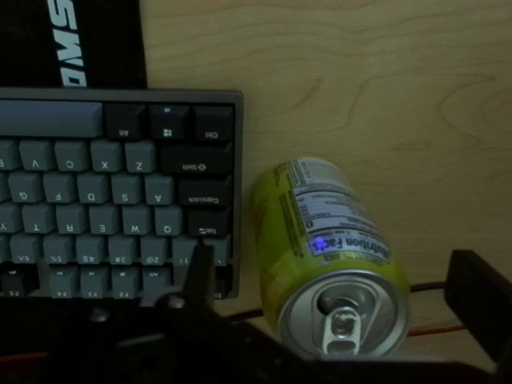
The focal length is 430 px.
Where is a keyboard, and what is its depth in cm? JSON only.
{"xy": [26, 193], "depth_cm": 25.3}
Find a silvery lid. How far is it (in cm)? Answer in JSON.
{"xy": [384, 319], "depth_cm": 18.5}
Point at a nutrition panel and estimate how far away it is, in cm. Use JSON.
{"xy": [333, 217], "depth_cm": 20.2}
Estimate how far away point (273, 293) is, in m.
0.19
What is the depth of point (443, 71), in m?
0.26
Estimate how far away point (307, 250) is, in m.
0.19
